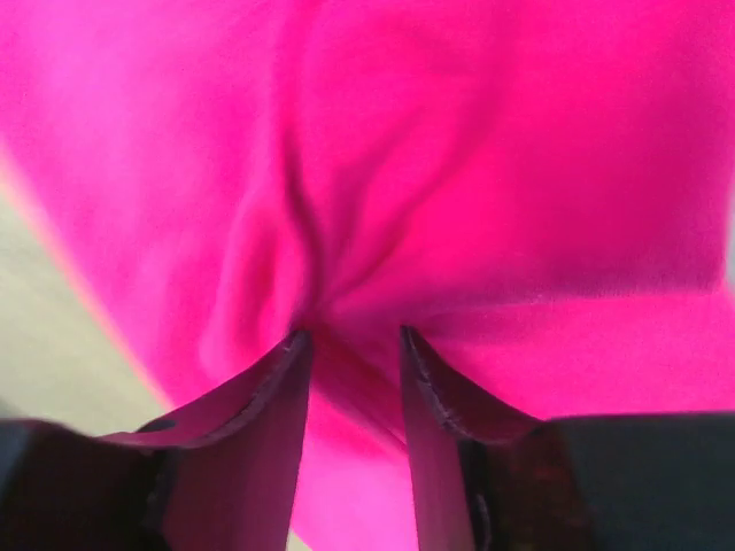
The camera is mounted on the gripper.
Query: How far off is the spot at pixel <340, 180> from whoever took this picture?
Result: Approximately 13.4 centimeters.
Query: From this vantage point, how far off is the spot at pixel <2, 331>?
Result: That's 21.6 centimeters.
Query: Tell me which of the spot at pixel <540, 317> and the spot at pixel <130, 198> sits nearer to the lens.
Result: That's the spot at pixel <540, 317>.
Query: how far between the spot at pixel <340, 180> and the spot at pixel <312, 181>
Result: Estimated: 0.9 centimeters.
Query: camera to the spot at pixel <114, 107> distance pls
Result: The camera is 14.2 centimeters from the spot at pixel <114, 107>.
Query: is the spot at pixel <312, 181> further away than 5 centimeters from cam
Result: yes
Query: How far is it from the spot at pixel <114, 107> over to the spot at pixel <535, 326>?
Result: That's roughly 14.7 centimeters.
Query: distance from camera to the spot at pixel <535, 326>?
Result: That's 13.5 centimeters.
